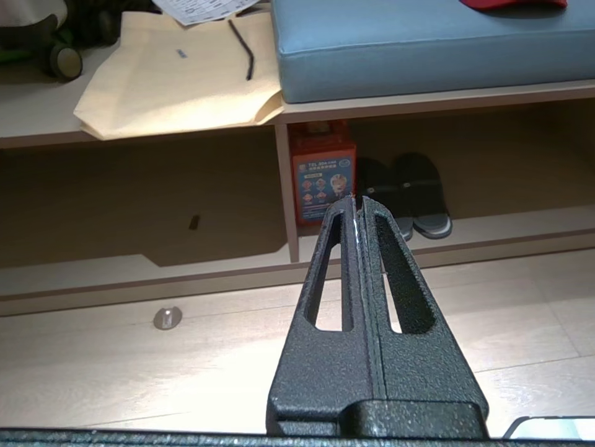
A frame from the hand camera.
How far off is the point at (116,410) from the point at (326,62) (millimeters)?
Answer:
705 millimeters
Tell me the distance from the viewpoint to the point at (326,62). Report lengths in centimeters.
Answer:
58.7 centimeters
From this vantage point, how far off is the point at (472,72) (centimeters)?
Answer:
61.4 centimeters
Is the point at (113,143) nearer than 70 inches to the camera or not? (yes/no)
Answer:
yes
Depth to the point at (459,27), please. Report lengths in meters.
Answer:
0.586 meters
